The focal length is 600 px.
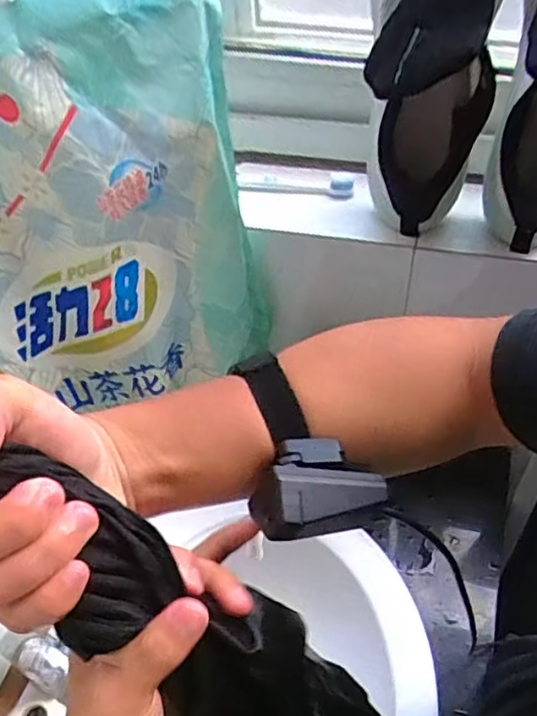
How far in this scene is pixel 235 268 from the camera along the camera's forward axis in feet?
2.059

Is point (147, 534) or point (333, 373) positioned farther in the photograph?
point (333, 373)

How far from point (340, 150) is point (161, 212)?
7.83 inches

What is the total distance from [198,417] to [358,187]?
0.395 m

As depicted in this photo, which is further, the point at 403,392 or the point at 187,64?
the point at 187,64

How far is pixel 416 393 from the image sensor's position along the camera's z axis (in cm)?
32.5

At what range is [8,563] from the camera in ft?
0.719

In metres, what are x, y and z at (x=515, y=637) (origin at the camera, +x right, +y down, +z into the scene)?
(0.252, 0.285, 0.549)

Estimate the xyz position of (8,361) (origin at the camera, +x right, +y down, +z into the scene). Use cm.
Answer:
(-25.8, 1.6, 63.7)

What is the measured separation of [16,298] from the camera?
63.2 cm

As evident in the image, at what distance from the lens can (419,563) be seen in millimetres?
647

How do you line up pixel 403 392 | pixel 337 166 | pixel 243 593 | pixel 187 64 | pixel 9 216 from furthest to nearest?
pixel 337 166, pixel 9 216, pixel 187 64, pixel 403 392, pixel 243 593

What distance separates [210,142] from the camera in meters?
0.564

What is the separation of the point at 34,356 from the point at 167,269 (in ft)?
0.547

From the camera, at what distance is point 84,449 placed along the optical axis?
274 mm

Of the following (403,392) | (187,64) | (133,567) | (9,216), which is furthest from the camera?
(9,216)

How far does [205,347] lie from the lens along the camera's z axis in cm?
68.1

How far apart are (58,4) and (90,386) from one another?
314 mm

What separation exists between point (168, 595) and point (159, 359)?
0.440 meters

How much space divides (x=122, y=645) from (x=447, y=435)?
0.212 meters

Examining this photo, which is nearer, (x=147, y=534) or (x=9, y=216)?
(x=147, y=534)

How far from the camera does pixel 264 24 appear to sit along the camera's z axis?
2.245 feet

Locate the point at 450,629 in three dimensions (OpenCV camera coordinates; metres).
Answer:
(0.197, 0.295, 0.592)
